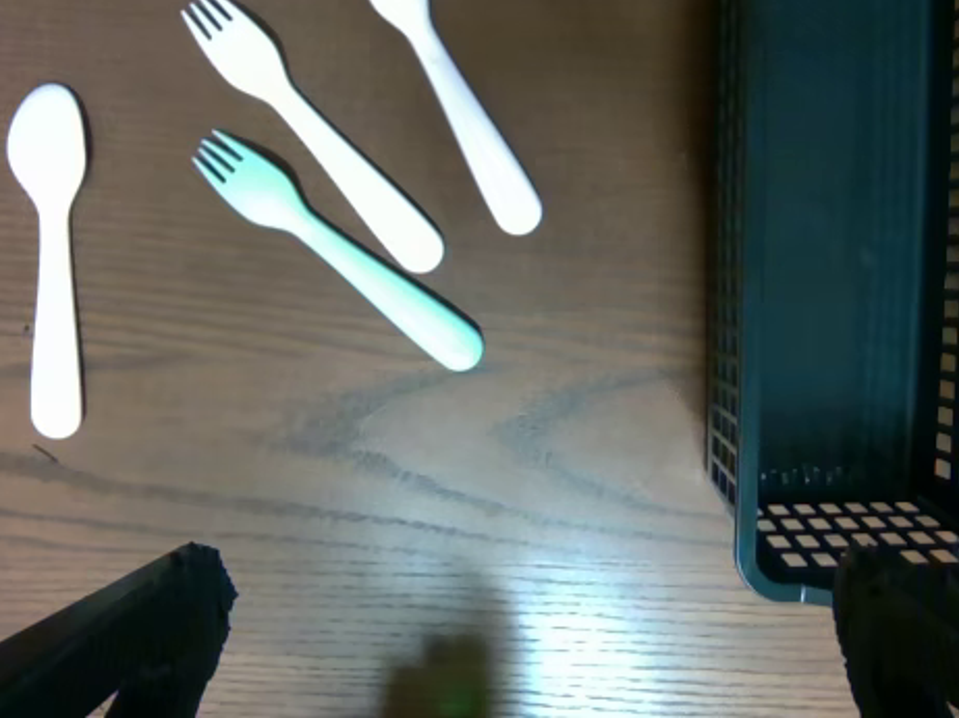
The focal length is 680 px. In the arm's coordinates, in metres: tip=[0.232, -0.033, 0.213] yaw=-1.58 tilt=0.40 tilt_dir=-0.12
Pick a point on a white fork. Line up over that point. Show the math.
White fork: at (239, 50)
Where the gripper would land: (500, 386)
Gap right in the image ≈ -0.117 m
Gap up in the image ≈ 0.151 m
Image right, in the arm's axes = (cos(yaw), sin(yaw)) = (cos(-1.58), sin(-1.58)) = (-0.009, -1.000)
Image up, in the arm's axes = (-sin(yaw), cos(yaw)) = (1.000, -0.009)
Move = gap right × image right + gap up × image up = -0.117 × (-0.009, -1.000) + 0.151 × (1.000, -0.009) = (0.152, 0.116) m
Target = tip + move = (0.232, -0.033) + (0.152, 0.116) = (0.384, 0.083) m
Distance to move = √(0.152² + 0.116²) = 0.191 m
Lined up before the move (within 0.02 m)? 0.191 ≥ 0.02, so no
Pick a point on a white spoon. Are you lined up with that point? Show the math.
White spoon: at (46, 137)
Where the gripper would land: (500, 386)
Gap right in the image ≈ -0.205 m
Gap up in the image ≈ 0.112 m
Image right, in the arm's axes = (cos(yaw), sin(yaw)) = (cos(-1.58), sin(-1.58)) = (-0.009, -1.000)
Image up, in the arm's axes = (-sin(yaw), cos(yaw)) = (1.000, -0.009)
Move = gap right × image right + gap up × image up = -0.205 × (-0.009, -1.000) + 0.112 × (1.000, -0.009) = (0.114, 0.204) m
Target = tip + move = (0.232, -0.033) + (0.114, 0.204) = (0.346, 0.171) m
Distance to move = √(0.114² + 0.204²) = 0.234 m
Lined up (within 0.02 m)? 0.234 ≥ 0.02, so no
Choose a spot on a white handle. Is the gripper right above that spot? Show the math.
White handle: at (405, 231)
Where the gripper would land: (500, 386)
Gap right in the image ≈ -0.044 m
Gap up in the image ≈ 0.073 m
Image right, in the arm's axes = (cos(yaw), sin(yaw)) = (cos(-1.58), sin(-1.58)) = (-0.009, -1.000)
Image up, in the arm's axes = (-sin(yaw), cos(yaw)) = (1.000, -0.009)
Move = gap right × image right + gap up × image up = -0.044 × (-0.009, -1.000) + 0.073 × (1.000, -0.009) = (0.073, 0.043) m
Target = tip + move = (0.232, -0.033) + (0.073, 0.043) = (0.305, 0.010) m
Distance to move = √(0.073² + 0.043²) = 0.085 m
Lined up (within 0.02 m)? 0.085 ≥ 0.02, so no
